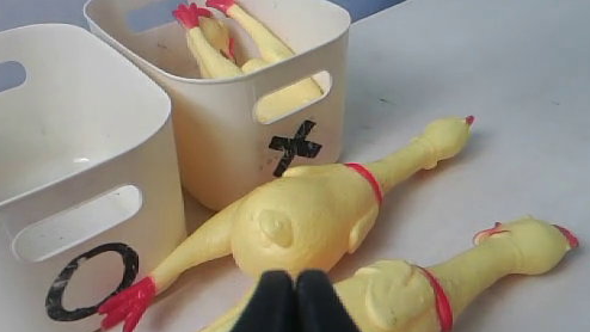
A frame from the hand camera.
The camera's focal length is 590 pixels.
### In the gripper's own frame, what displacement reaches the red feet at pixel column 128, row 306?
left 113 mm, down 168 mm, forward 242 mm

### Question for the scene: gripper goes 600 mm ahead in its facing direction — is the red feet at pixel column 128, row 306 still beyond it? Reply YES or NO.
NO

